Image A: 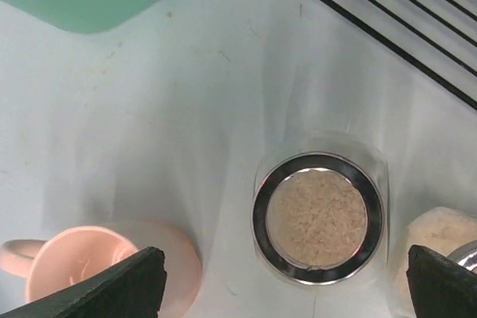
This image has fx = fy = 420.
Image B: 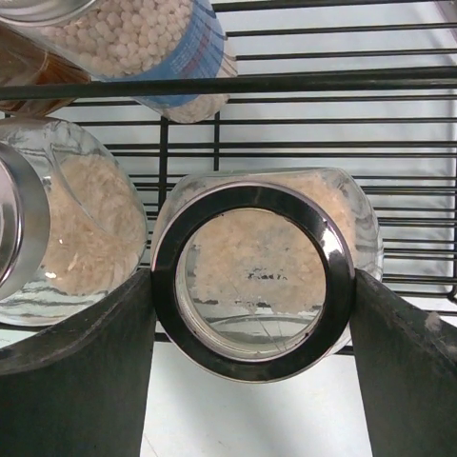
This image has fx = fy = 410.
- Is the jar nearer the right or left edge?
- left
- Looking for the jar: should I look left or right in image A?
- right
